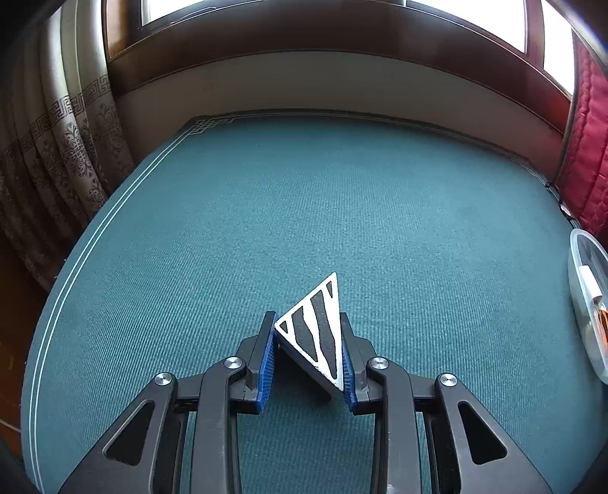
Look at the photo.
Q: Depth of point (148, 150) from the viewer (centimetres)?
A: I'd estimate 43.3 centimeters.
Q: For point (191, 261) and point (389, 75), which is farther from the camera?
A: Point (389, 75) is further away.
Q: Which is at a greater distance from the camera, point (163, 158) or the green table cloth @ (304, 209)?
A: point (163, 158)
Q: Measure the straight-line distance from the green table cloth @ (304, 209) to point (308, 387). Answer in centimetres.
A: About 13.7 centimeters, straight-line.
